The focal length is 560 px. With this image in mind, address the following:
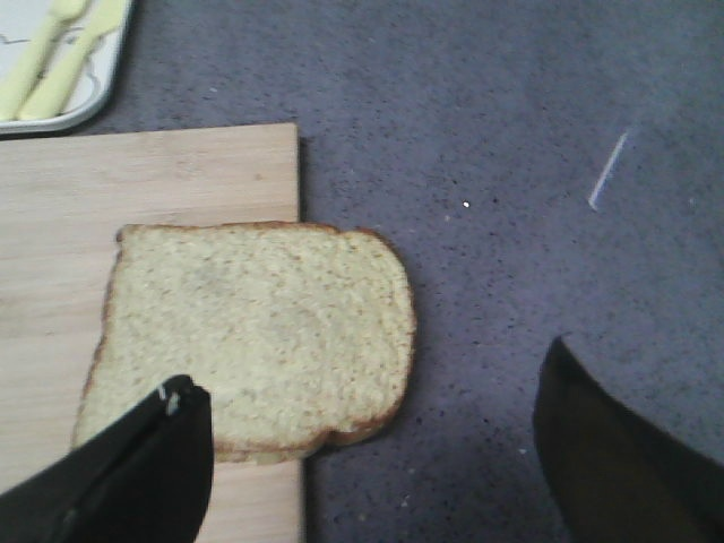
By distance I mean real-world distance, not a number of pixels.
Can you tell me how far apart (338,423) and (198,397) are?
13.1 centimetres

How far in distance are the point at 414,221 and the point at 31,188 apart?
0.217m

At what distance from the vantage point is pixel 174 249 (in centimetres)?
27.4

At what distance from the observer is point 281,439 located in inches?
8.91

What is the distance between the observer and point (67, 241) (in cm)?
29.7

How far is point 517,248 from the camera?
315 millimetres

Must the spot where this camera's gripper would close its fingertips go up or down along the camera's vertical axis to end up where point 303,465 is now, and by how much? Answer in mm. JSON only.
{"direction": "down", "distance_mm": 61}

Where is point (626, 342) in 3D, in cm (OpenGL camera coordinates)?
(13.6, -4.2, -28.5)

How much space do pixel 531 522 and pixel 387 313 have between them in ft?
0.352

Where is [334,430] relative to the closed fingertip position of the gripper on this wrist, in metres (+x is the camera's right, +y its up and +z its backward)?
(-0.013, -0.039, -0.113)

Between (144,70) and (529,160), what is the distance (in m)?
0.271

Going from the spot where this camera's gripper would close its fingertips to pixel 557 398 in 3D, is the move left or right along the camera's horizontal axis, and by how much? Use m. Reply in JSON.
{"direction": "right", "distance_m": 0.033}

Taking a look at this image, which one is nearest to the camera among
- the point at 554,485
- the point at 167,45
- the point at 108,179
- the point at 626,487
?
the point at 626,487

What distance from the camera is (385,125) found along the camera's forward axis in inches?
14.49

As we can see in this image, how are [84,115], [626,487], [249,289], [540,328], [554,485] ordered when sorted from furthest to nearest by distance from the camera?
[84,115], [540,328], [249,289], [554,485], [626,487]

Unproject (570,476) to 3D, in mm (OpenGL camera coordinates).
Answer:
(37, -38, -98)

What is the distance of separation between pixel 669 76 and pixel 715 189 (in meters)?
0.104

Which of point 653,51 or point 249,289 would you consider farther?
point 653,51

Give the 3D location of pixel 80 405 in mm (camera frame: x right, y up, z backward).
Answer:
(-117, -62, -237)

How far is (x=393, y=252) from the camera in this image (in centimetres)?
27.5

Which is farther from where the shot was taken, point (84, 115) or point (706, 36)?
point (706, 36)

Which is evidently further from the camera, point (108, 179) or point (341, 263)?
point (108, 179)

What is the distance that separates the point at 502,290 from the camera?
0.988ft

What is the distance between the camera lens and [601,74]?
39.7 centimetres

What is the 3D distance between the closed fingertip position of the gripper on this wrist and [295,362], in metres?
0.132

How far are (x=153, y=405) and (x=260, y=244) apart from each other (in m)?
0.181

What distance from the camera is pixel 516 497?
0.245 meters
